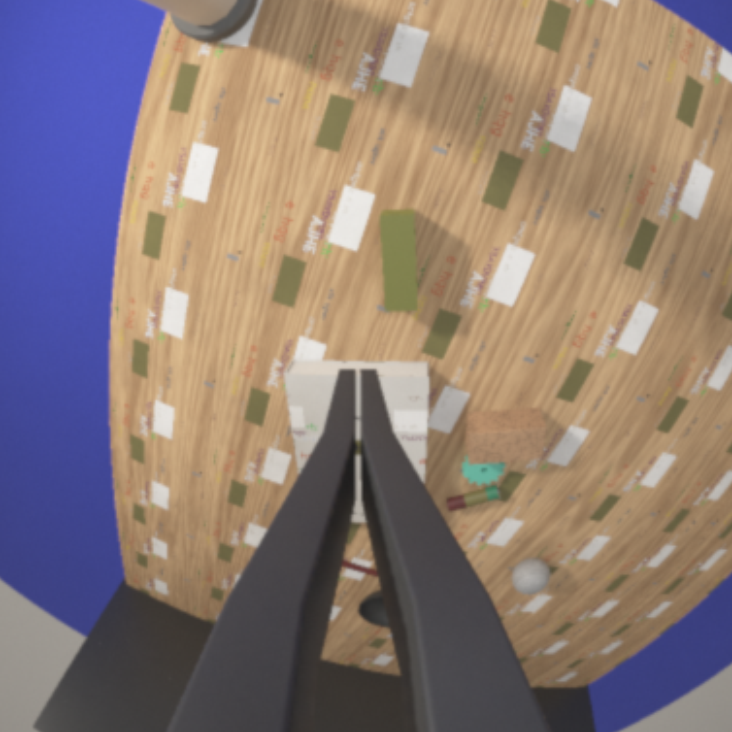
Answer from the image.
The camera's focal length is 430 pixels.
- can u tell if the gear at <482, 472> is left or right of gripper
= right
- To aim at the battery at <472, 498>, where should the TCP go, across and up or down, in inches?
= 5.6 right; 11.6 down
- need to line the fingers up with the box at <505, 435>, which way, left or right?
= right
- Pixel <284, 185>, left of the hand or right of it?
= left
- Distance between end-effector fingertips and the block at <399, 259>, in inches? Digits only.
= 10.5
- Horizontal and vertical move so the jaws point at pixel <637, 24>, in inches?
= 10.7 right; 9.5 up
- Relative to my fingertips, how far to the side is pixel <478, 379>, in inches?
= 5.1 right
